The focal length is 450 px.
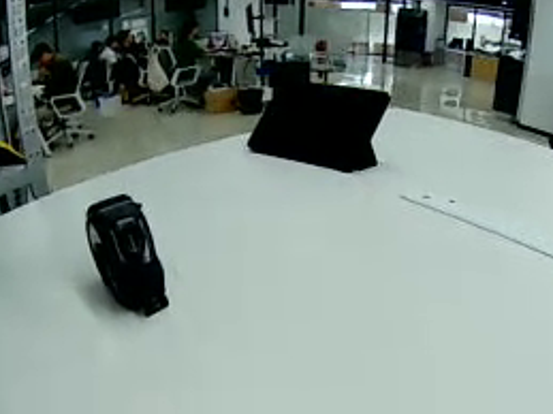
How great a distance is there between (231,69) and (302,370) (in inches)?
207.59

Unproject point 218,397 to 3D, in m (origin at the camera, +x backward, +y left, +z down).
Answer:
(-0.275, 0.039, 0.123)

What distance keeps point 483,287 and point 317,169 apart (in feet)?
1.197

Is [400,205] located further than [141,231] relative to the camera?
Yes

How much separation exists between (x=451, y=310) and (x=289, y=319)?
0.137 metres

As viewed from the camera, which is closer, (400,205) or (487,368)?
(487,368)

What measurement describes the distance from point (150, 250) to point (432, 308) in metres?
0.242

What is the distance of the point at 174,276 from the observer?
423mm

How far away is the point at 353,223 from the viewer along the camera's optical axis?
0.518 m

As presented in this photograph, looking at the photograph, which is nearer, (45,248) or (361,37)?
(45,248)

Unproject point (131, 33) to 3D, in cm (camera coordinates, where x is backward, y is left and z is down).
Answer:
(-575.6, 196.8, -250.2)

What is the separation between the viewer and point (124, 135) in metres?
4.362

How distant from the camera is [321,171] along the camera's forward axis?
687 mm

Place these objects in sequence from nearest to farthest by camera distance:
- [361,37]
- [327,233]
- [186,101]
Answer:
[327,233] < [186,101] < [361,37]

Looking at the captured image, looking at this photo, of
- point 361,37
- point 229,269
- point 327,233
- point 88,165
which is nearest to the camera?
point 229,269

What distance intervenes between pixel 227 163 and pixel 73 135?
4.469 m

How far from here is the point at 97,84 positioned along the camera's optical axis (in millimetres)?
5624

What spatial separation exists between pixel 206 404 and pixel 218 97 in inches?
191.94

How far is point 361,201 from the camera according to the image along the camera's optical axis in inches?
22.76

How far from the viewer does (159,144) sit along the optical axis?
3897mm

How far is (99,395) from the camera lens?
280mm

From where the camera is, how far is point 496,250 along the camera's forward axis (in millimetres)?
454

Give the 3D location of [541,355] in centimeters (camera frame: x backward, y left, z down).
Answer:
(-29.5, -20.6, 10.4)
